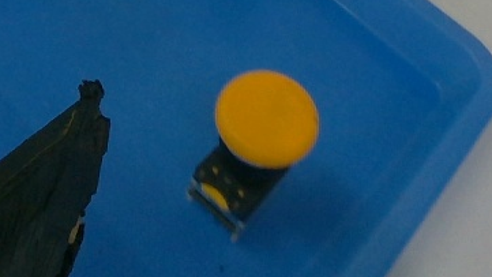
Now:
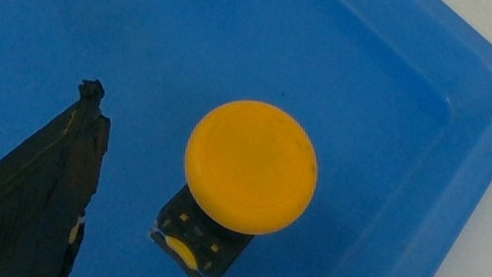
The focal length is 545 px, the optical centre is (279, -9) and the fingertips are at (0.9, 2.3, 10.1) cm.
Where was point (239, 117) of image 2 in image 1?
[255, 83]
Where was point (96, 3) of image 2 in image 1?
[130, 14]
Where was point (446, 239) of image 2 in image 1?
[431, 195]
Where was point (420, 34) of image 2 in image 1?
[411, 30]
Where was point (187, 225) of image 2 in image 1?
[218, 176]
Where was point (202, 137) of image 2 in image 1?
[226, 98]
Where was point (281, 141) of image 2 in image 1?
[289, 99]
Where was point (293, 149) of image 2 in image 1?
[299, 105]
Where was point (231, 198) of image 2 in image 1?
[252, 140]
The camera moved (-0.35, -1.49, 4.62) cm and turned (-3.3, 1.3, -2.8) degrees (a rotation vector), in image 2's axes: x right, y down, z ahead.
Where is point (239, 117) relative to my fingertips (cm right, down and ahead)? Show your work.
Match in image 1: (255, 83)
Lens distortion: small
Corrected for the turn = (255, 83) rotated by (3.3, -1.3, 2.8) degrees = (239, 50)
Shift in y = 50 - 117 = -67 px
Pixels from centre = 50 - (-9) = 59 px
Depth = (focal length * move down - pixels from centre * move ahead) / shift = (545 * (-1.49) - 59 * 4.62) / (-67) = (-812.05 - 272.58) / (-67) = -1084.63 / (-67) = 16.2 cm
Right of the camera = (x - centre x) * depth / focal length = (239 - 279) * 16.2 / 545 = -1.2 cm
Down from the camera = (y - centre y) * depth / focal length = (117 - (-9)) * 16.2 / 545 = 3.7 cm
Offset = (right, down, depth) - fingertips = (-1.2, 3.7, 16.2) - (0.9, 2.3, 10.1) = (-2.1, 1.4, 6.1) cm
Between the fingers? no
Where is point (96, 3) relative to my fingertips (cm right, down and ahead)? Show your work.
Match in image 1: (130, 14)
Lens distortion: small
Corrected for the turn = (130, 14) rotated by (3.3, -1.3, 2.8) degrees = (117, -25)
Shift in y = -25 - 3 = -28 px
Pixels from centre = -25 - (-9) = -16 px
Depth = (focal length * move down - pixels from centre * move ahead) / shift = (545 * (-1.49) - (-16) * 4.62) / (-28) = (-812.05 - (-73.92)) / (-28) = -738.13 / (-28) = 26.4 cm
Right of the camera = (x - centre x) * depth / focal length = (96 - 279) * 26.4 / 545 = -8.9 cm
Down from the camera = (y - centre y) * depth / focal length = (3 - (-9)) * 26.4 / 545 = 0.6 cm
Offset = (right, down, depth) - fingertips = (-8.9, 0.6, 26.4) - (0.9, 2.3, 10.1) = (-9.8, -1.7, 16.3) cm
Between the fingers? no
